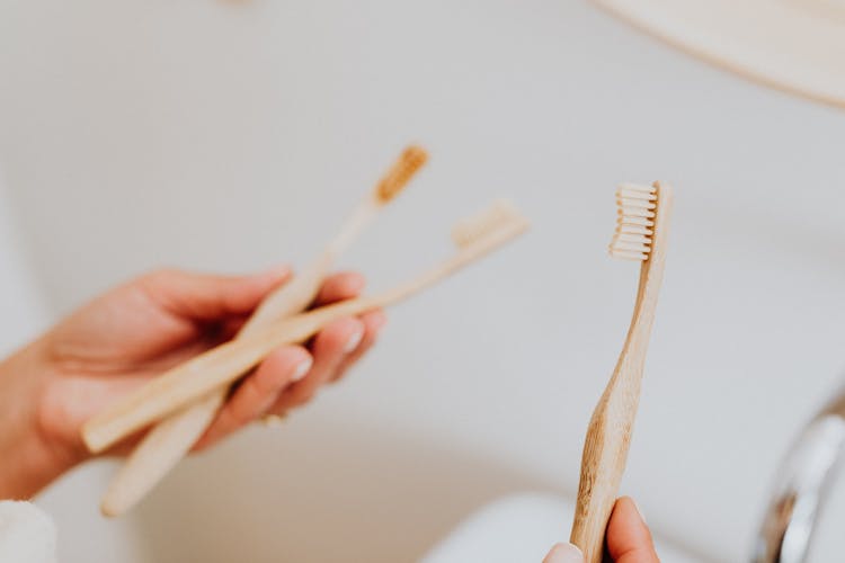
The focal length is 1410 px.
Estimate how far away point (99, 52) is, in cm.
65.6
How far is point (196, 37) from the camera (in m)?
0.624
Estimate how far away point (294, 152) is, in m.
0.624
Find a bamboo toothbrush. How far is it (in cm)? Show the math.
Pixel: (268, 340)
Edges: (82, 435), (525, 222)
Size in pixels = √((525 - 82)² + (435 - 222)²) = 492 px
Physical size ≈ 17.5 cm
Distance from the camera = focal length × physical size / size in pixels = 1410 × 17.5 / 492 = 50.2 cm
